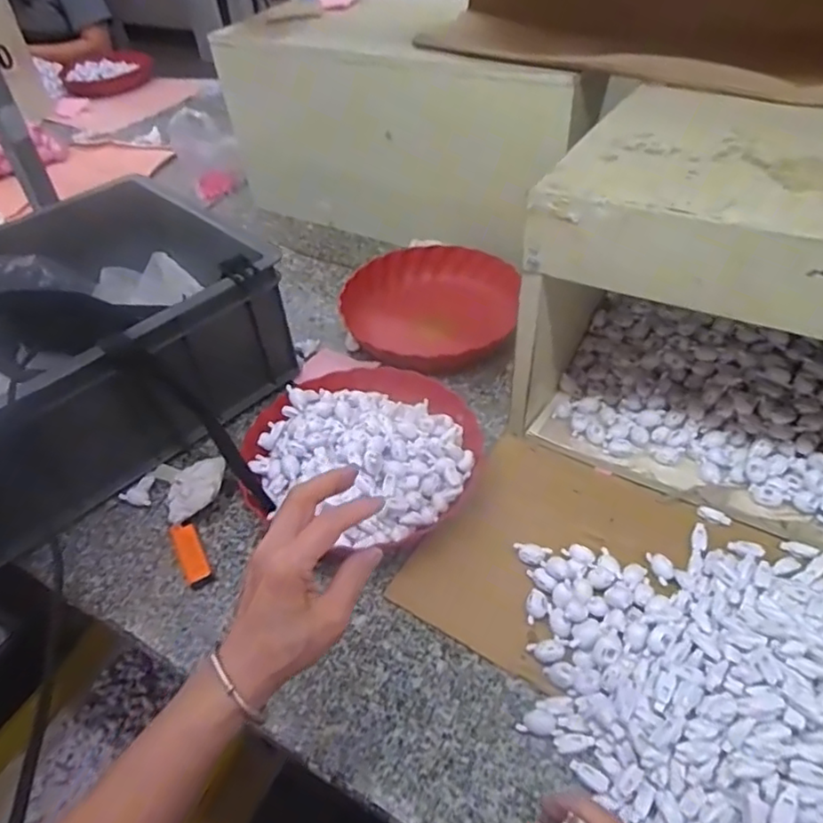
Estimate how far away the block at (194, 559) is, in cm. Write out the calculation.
Opposite edges: (176, 525), (200, 586)
Actual span ≈ 6.5 cm
Span in pixels = √((200 − 176)² + (586 − 525)²) = 66 px
Focal length ≈ 620 px
Distance = focal length × actual span ÷ span in pixels = 620 × 6.5 ÷ 66 = 61.1 cm
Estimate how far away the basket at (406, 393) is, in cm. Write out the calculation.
Opposite edges: (241, 454), (484, 454)
Actual span ≈ 25.7 cm
Span in pixels = 484 − 241 = 243 px
Distance = focal length × actual span ÷ span in pixels = 620 × 25.7 ÷ 243 = 65.6 cm
